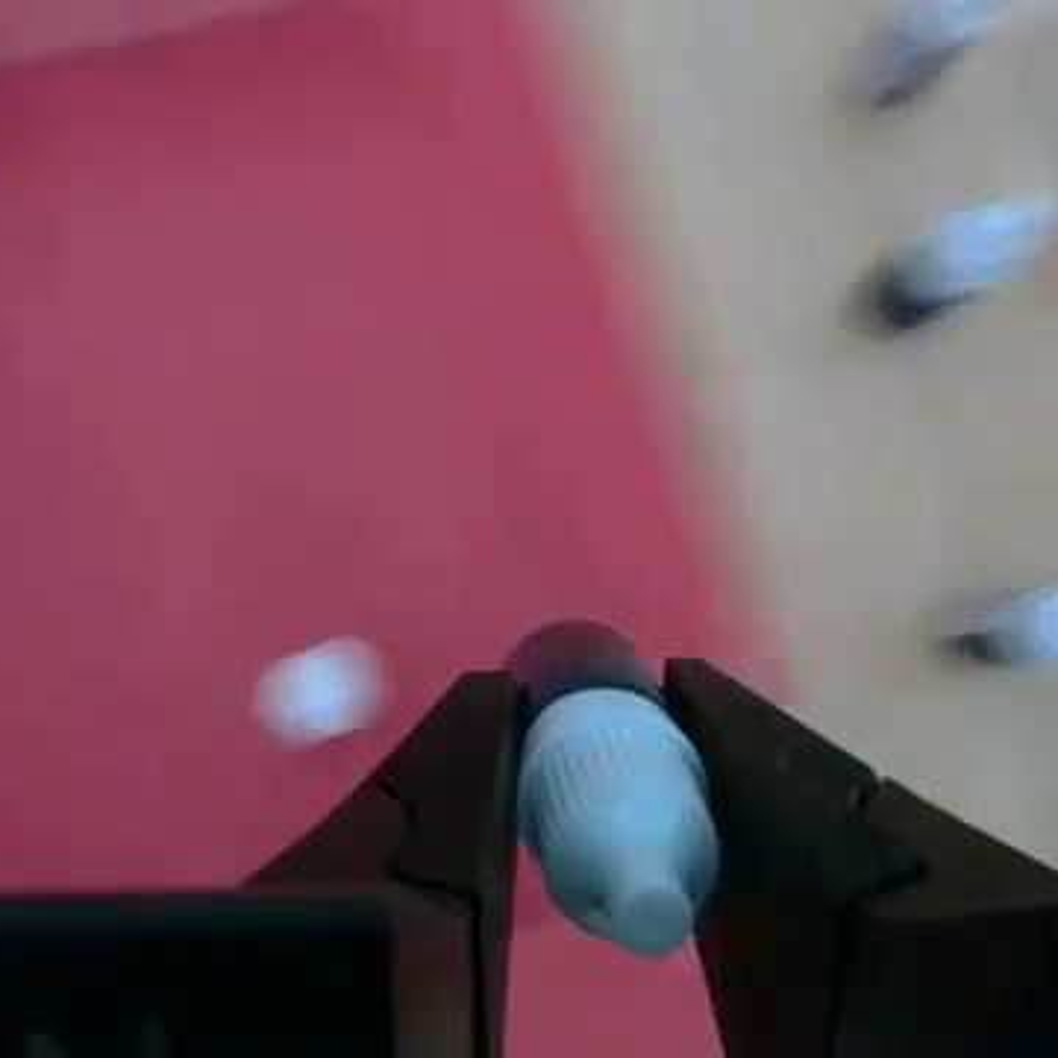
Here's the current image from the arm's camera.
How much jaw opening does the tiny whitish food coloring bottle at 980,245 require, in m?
0.019
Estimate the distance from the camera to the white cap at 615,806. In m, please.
0.078
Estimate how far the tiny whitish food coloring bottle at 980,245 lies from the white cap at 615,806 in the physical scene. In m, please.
0.188
